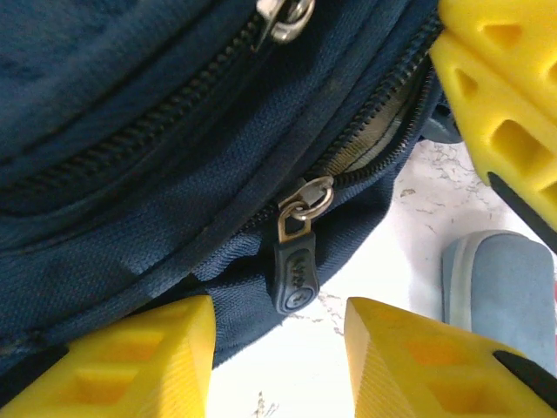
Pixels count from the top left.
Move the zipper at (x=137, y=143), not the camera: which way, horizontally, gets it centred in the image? Right
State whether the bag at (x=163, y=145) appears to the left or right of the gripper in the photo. Left
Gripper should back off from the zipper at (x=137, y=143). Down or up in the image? Down
